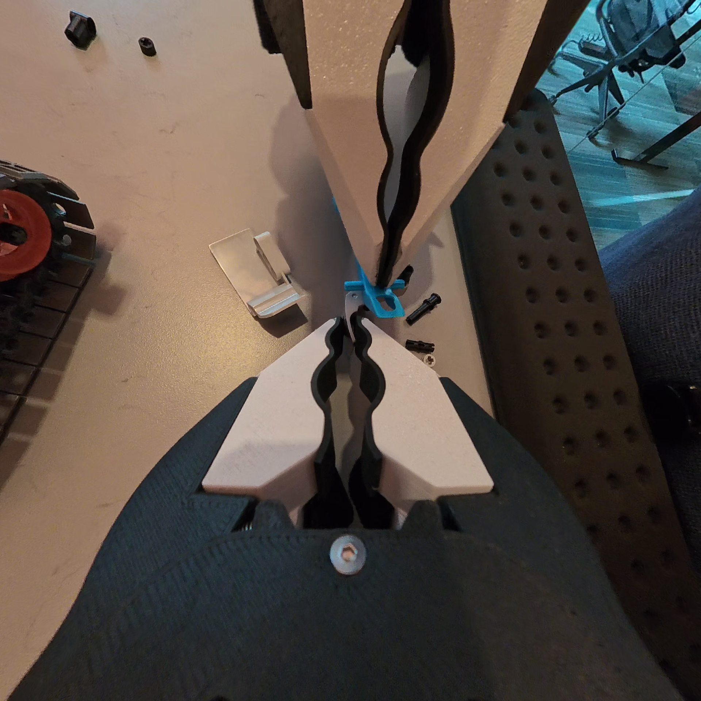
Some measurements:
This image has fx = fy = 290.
- For this image, is the spot at pixel (x=213, y=20) less than 15 inches away from the camera? Reply YES or NO.
- YES.
- Which object lies further away from the lens, the spot at pixel (x=222, y=10) or the spot at pixel (x=330, y=402)?
- The spot at pixel (x=222, y=10) is further away.
- Distance of the spot at pixel (x=201, y=292) from the lens? A rough figure will do.
- The depth is 6 inches.
